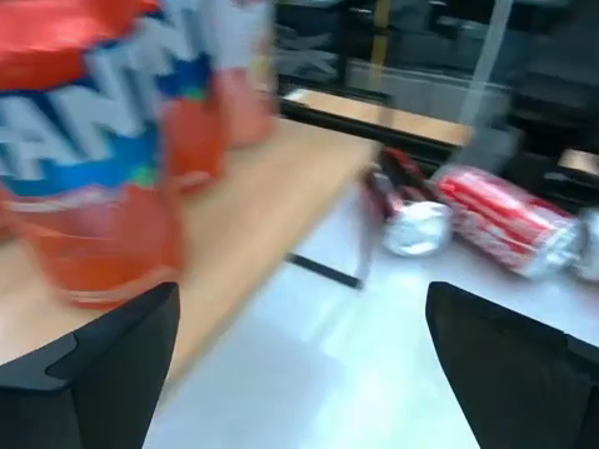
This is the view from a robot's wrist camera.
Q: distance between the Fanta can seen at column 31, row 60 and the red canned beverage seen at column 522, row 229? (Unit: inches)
14.6in.

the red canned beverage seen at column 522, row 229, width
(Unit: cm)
6.5cm.

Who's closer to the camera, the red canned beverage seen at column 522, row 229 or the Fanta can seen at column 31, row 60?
The Fanta can.

